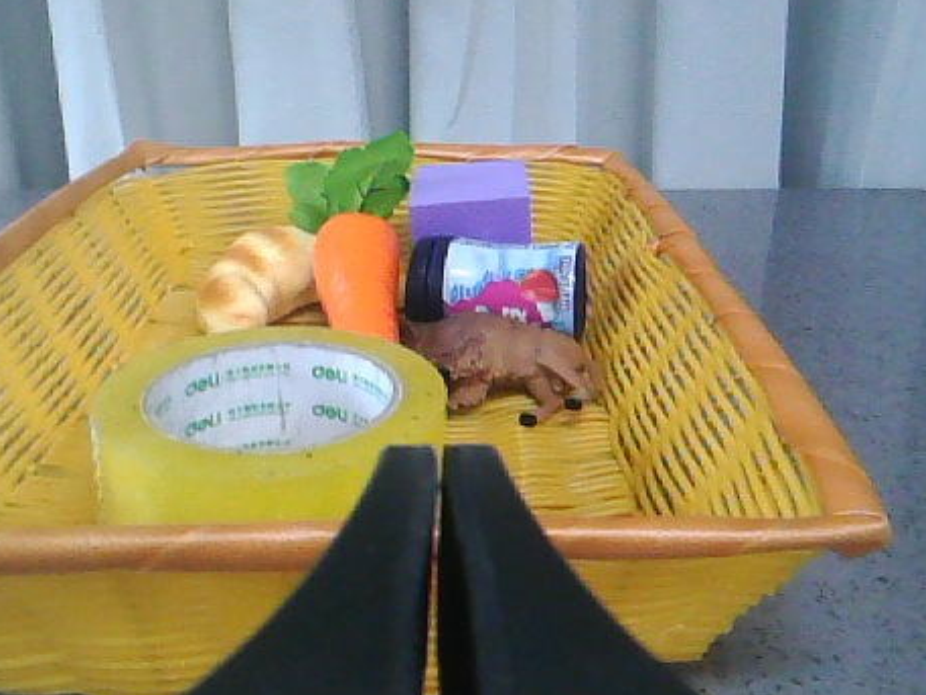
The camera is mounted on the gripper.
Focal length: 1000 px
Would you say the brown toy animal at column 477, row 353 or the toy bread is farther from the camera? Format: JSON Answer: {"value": "toy bread"}
